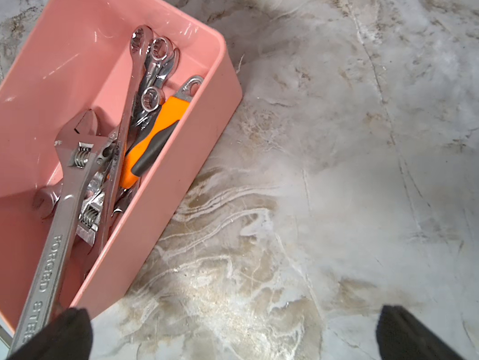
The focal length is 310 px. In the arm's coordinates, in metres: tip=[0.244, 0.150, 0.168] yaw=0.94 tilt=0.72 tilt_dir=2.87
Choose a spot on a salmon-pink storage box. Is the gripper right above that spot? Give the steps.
Salmon-pink storage box: pixel (68, 74)
Spot straight below the gripper: (296, 258)
Gap right in the picture ≈ -0.197 m
Gap up in the picture ≈ 0.147 m
Picture right, in the arm's axes = (cos(yaw), sin(yaw)) = (cos(0.94), sin(0.94)) = (0.590, 0.808)
Picture up, in the arm's axes = (-sin(yaw), cos(yaw)) = (-0.808, 0.590)
Move = gap right × picture right + gap up × picture up = -0.197 × (0.590, 0.808) + 0.147 × (-0.808, 0.590) = (-0.235, -0.072) m
New position = tip + move = (0.244, 0.150) + (-0.235, -0.072) = (0.009, 0.078) m
Distance to move = √((-0.235)² + (-0.072)²) = 0.246 m
Lined up (within 0.02 m)? 0.246 ≥ 0.02, so no
